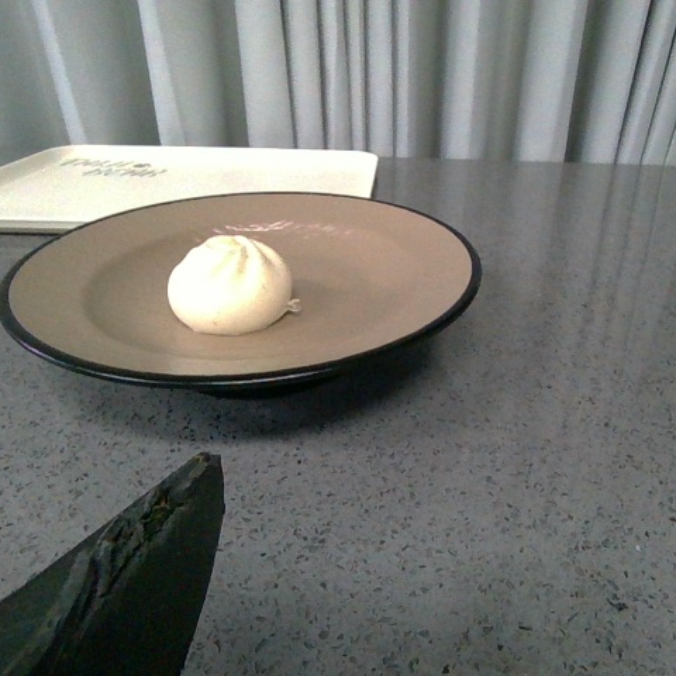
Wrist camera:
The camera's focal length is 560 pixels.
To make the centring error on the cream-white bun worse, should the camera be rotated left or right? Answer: Right
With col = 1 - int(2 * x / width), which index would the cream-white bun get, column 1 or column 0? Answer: Column 1
